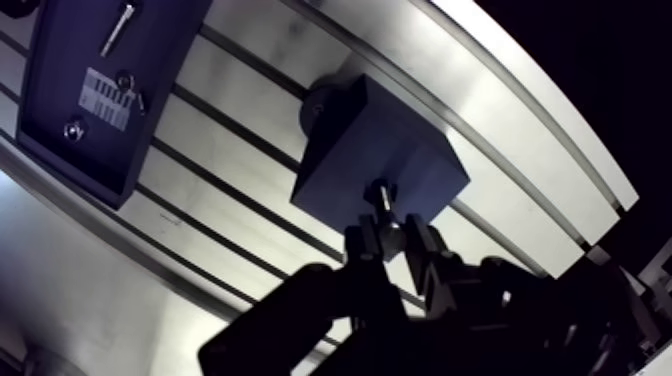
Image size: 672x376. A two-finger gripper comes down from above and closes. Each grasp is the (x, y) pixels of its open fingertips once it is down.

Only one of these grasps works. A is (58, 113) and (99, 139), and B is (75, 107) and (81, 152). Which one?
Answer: A

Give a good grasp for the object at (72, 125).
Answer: [[59, 128], [98, 131]]

